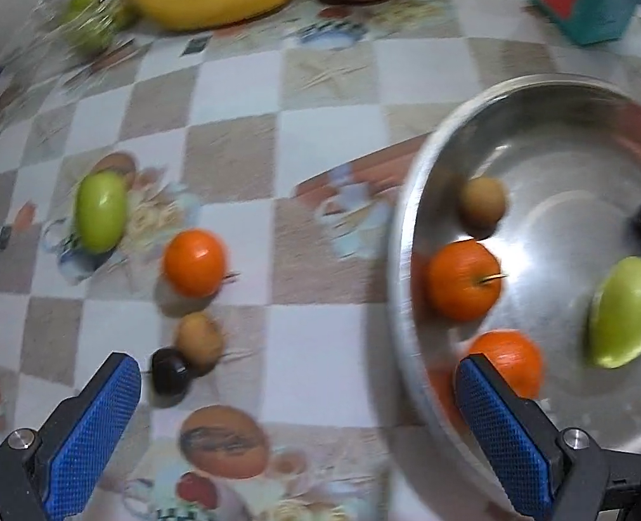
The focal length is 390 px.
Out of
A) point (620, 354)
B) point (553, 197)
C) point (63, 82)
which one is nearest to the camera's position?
point (620, 354)

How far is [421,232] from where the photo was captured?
0.575ft

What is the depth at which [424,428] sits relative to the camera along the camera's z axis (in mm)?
171

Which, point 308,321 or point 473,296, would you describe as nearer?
point 473,296

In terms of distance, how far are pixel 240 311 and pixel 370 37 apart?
0.687 feet

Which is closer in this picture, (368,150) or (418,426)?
(418,426)

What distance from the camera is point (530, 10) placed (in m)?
0.235

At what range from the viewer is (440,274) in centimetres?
16.6

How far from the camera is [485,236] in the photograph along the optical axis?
192mm

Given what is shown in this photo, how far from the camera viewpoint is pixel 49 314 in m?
0.231

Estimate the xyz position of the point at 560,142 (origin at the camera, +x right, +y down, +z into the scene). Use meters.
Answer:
(0.146, -0.069, 0.194)

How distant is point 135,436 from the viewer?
19.3 cm

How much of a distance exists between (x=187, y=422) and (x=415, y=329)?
0.431ft

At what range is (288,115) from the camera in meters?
0.236

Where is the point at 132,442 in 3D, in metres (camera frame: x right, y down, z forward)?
(-0.109, 0.109, 0.192)

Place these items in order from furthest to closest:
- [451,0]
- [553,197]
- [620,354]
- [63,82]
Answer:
[63,82] → [451,0] → [553,197] → [620,354]

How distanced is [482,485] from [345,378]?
3.35 inches

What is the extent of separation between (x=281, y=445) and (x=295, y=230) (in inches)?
4.55

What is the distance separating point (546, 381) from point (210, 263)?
182 mm

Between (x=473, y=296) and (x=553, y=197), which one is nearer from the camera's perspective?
(x=473, y=296)

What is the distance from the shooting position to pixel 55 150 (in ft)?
0.916

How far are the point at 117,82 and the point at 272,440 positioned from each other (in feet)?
1.031

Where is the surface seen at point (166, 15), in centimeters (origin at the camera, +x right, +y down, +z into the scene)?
(-13.2, -21.5, 27.2)
